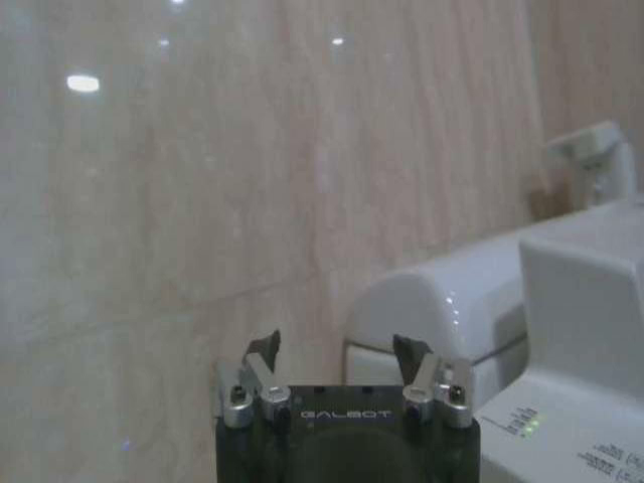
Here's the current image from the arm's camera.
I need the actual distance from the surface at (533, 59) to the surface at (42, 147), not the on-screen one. roughly 35.9 in
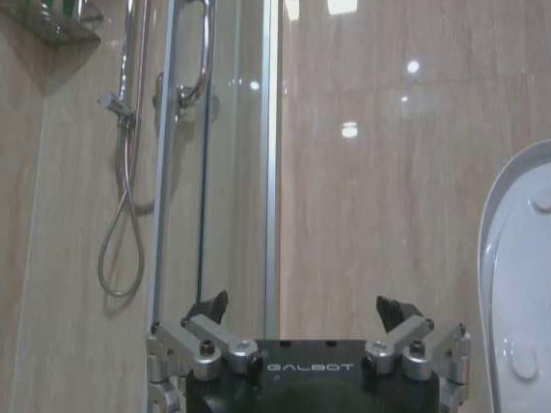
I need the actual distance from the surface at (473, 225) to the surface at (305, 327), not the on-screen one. roughly 15.9 in
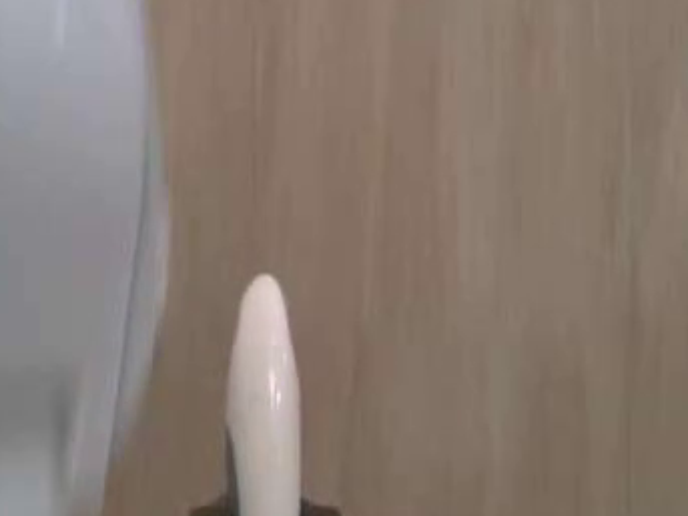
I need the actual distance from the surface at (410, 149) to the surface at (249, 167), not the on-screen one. roughly 5.1 in
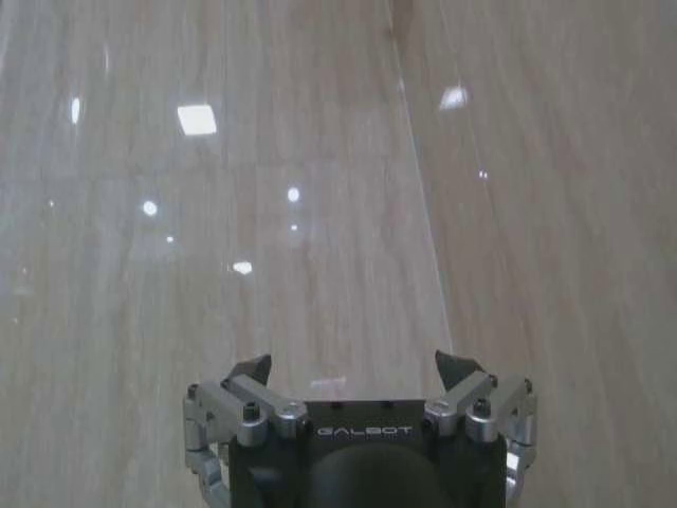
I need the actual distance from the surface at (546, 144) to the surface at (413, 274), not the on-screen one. roughly 13.7 in
